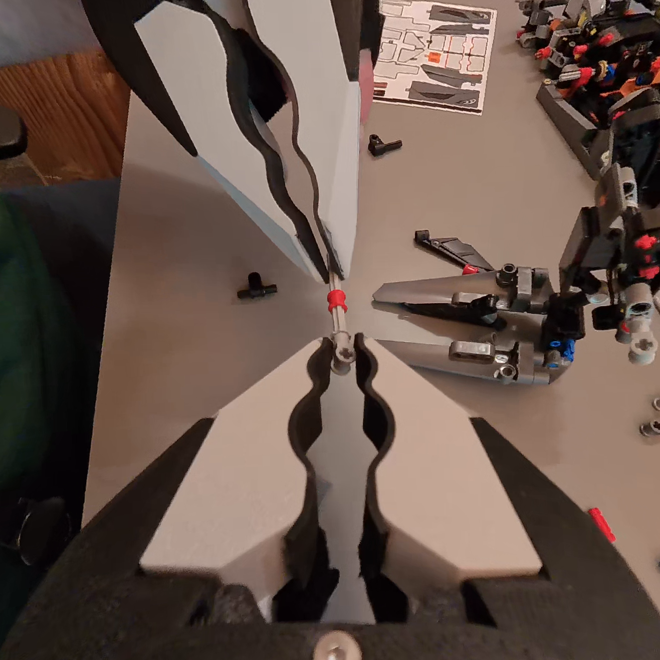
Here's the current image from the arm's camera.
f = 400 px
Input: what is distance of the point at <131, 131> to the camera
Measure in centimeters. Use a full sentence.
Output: The distance between the camera and the point at <131, 131> comes out to 34.2 cm.
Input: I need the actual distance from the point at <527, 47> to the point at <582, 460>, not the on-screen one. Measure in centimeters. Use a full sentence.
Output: The point at <527, 47> and the point at <582, 460> are 37.1 cm apart.
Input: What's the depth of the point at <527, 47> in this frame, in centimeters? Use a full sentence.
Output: From the lens, the point at <527, 47> is about 38.8 cm away.
